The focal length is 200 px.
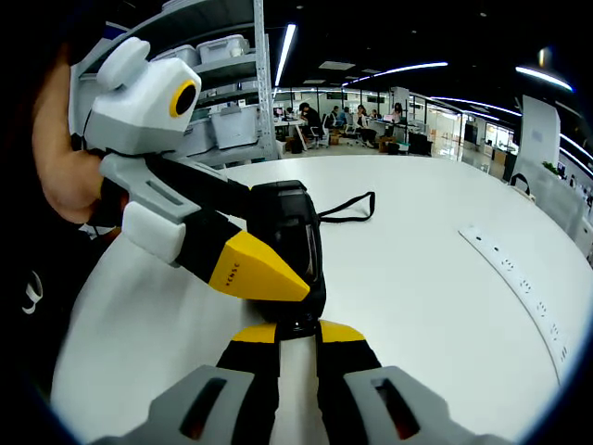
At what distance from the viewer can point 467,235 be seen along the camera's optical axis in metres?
0.197

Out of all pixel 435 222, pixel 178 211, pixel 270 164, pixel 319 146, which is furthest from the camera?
pixel 319 146

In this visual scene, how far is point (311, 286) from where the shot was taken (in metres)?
0.115

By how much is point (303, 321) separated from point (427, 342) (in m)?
0.094

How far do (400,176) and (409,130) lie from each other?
496.8 centimetres

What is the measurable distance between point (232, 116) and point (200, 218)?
1236 mm

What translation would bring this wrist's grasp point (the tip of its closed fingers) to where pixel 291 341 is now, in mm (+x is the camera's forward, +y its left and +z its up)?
(-9, 10, -15)

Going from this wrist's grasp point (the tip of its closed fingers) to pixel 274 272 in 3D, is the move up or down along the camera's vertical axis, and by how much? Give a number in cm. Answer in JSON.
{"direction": "up", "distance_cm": 4.1}

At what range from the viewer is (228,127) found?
106.2 centimetres

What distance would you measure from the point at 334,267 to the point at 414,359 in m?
0.110

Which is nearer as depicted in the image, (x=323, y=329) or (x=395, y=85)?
(x=323, y=329)

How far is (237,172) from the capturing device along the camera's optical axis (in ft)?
1.574

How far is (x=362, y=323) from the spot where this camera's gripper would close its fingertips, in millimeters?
43

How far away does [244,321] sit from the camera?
13.4 cm

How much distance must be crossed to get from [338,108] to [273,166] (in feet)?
19.512

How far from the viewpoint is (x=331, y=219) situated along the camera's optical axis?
0.244 meters

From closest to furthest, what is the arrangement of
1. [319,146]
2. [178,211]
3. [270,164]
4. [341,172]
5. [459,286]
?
[178,211]
[459,286]
[341,172]
[270,164]
[319,146]

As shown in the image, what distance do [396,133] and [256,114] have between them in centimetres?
427.3

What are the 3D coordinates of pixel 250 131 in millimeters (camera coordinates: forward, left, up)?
(1111, 312, 617)

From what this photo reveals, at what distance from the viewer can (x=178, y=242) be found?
0.239ft

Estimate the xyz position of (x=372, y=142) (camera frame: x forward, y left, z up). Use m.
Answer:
(4.377, -1.850, 2.173)

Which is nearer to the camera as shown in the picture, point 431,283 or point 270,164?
point 431,283

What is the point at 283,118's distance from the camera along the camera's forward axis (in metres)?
3.823

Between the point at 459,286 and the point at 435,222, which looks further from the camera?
the point at 435,222

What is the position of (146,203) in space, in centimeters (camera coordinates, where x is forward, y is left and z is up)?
(6.8, 6.8, 1.1)

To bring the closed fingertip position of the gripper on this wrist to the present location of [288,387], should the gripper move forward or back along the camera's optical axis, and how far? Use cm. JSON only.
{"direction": "back", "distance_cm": 3.5}

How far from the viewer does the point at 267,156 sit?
100.6cm
